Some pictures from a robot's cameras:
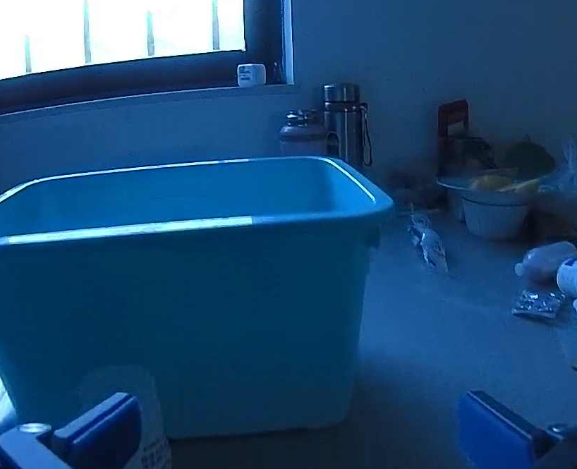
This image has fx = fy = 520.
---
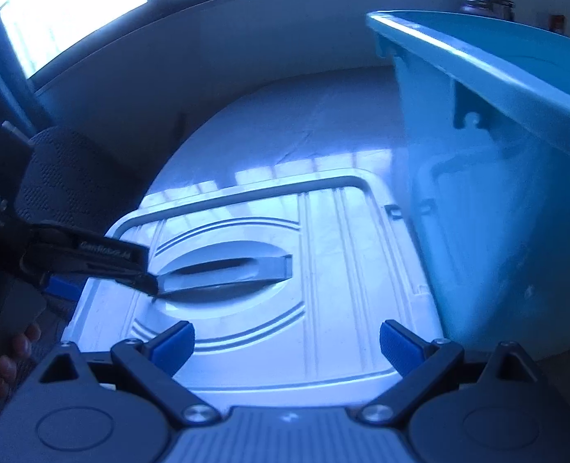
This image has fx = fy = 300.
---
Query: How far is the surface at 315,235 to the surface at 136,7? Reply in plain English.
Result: The Euclidean distance from the surface at 315,235 to the surface at 136,7 measures 0.857 m.
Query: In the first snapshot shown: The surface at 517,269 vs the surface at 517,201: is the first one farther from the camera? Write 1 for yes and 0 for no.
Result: 0
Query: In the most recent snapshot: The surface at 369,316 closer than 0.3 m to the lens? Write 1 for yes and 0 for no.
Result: 1
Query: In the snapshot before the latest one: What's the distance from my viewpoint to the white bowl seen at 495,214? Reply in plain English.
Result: Along the camera's viewing axis, the white bowl seen at 495,214 is 0.771 m out.
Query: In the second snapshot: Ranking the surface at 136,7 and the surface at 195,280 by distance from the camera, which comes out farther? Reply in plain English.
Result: When the surface at 136,7 and the surface at 195,280 are compared by camera distance, the farther is the surface at 136,7.
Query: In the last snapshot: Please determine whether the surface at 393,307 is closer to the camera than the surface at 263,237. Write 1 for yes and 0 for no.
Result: 1
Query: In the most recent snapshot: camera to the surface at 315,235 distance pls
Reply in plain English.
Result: From the lens, the surface at 315,235 is about 0.266 m away.
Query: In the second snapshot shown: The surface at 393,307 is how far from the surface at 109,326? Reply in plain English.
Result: The straight-line distance between the surface at 109,326 and the surface at 393,307 is 0.245 m.
